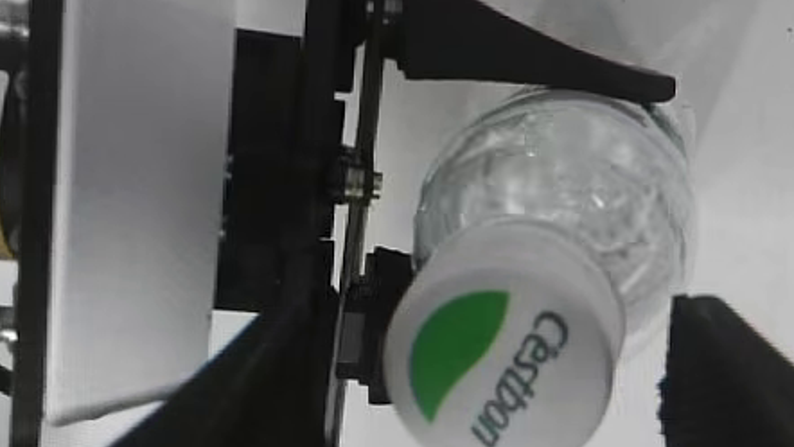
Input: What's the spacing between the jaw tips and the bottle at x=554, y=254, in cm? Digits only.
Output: 1.8
